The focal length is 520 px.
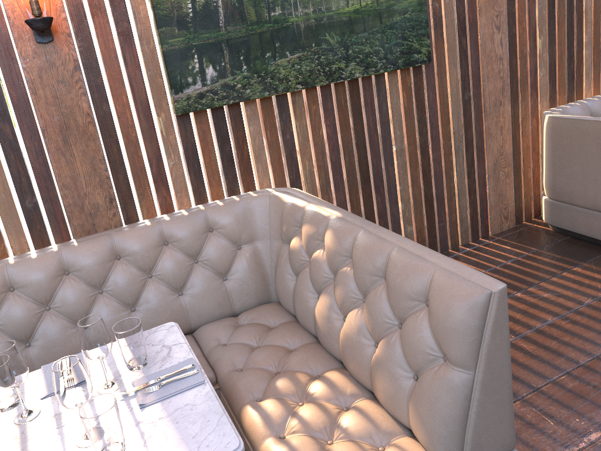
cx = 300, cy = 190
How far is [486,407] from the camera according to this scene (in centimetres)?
158

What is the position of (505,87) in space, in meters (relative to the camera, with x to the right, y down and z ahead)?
(1.45, -0.73, 3.67)

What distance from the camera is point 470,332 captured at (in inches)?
59.8

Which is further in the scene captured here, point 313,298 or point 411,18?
point 411,18

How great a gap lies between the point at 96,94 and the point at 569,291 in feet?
9.20

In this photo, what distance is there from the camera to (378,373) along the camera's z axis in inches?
74.0

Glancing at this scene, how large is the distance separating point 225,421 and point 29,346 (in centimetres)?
143

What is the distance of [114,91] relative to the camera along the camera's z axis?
2591mm

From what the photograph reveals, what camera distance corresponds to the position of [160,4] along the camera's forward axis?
254cm

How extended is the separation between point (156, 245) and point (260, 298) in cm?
62

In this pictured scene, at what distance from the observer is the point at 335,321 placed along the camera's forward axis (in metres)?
2.21

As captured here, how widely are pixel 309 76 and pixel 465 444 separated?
2020 mm

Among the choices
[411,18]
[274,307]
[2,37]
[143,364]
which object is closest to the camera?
[143,364]

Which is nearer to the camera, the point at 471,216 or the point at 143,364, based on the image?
the point at 143,364

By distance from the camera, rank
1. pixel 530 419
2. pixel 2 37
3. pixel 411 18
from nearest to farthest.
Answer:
pixel 530 419 < pixel 2 37 < pixel 411 18

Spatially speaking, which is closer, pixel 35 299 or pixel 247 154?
pixel 35 299

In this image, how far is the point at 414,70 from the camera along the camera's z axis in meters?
3.32

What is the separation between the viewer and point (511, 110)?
3.75 metres

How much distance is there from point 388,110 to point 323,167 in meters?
0.57

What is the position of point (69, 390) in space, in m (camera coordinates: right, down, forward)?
(-0.60, 0.52, 1.35)

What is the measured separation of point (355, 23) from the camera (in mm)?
3005

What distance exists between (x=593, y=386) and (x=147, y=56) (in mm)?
2581

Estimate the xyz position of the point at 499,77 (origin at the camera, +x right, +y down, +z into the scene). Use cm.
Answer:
(139, -79, 363)
